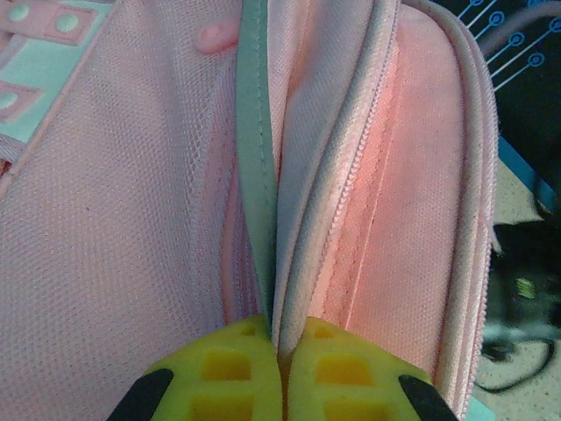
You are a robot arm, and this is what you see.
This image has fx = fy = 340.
Input: Compare the depth of the spot at (308, 360) and the spot at (374, 296); which is closer to the camera?
Output: The spot at (308, 360).
Input: Does the spot at (354, 63) lie beyond 4.5 cm of the camera?
Output: Yes.
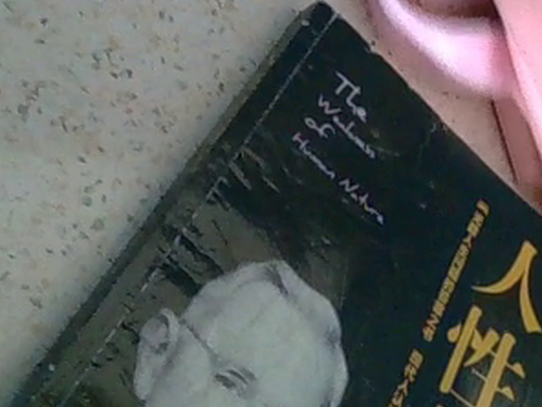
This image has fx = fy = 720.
Input: Compare the depth of the spot at (275, 2) and the spot at (13, 94); which is closer to the camera?
Output: The spot at (13, 94).
Input: Does the spot at (169, 120) lie beyond 50 cm of the camera?
Output: No.
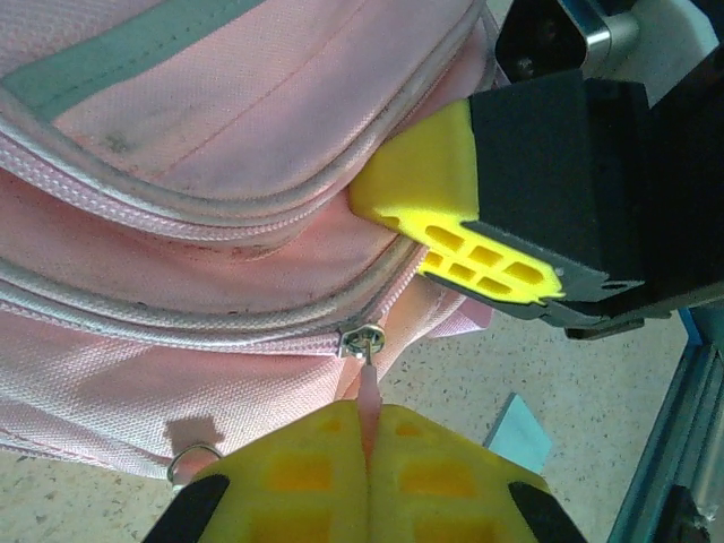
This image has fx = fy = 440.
Input: Compare the depth of the spot at (117, 140) and the spot at (407, 380); which is closer to the camera?
Output: The spot at (117, 140).
Input: Does the spot at (410, 155) lie beyond 8.5 cm of the camera?
Output: Yes.
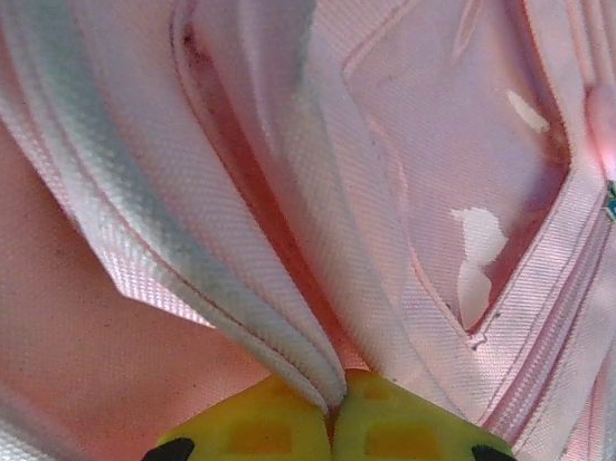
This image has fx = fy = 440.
Input: Does the spot at (243, 337) lie beyond 4 cm of the camera?
Output: Yes.
